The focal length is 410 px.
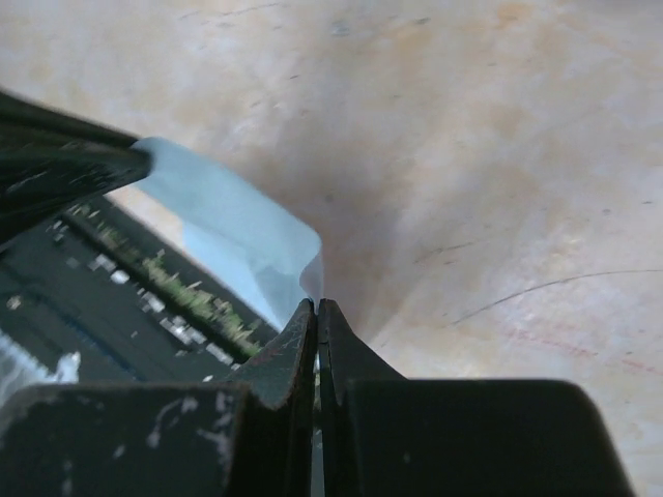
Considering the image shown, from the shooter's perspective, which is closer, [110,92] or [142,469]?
[142,469]

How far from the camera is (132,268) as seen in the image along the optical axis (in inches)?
11.54

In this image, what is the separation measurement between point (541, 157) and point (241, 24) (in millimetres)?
178

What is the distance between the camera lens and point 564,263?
0.664ft

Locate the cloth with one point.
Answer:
[228,223]

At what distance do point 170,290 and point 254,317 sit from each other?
0.219ft

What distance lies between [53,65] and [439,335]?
1.011ft

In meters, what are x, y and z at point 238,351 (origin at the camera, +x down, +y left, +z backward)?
(0.068, 0.063, -0.276)

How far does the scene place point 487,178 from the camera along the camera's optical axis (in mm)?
206

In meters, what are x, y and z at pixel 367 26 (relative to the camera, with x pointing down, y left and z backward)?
(-0.118, -0.019, -0.210)

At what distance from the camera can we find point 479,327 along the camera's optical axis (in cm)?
22.0

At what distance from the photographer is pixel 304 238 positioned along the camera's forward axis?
186mm

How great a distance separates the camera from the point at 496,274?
21.3 cm

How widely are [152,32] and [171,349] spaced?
0.20 m

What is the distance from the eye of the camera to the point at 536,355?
0.701ft

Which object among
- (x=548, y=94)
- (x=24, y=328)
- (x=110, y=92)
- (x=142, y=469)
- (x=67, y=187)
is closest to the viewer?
(x=142, y=469)

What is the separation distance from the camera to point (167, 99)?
25.2 cm

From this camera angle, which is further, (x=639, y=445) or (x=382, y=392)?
(x=639, y=445)
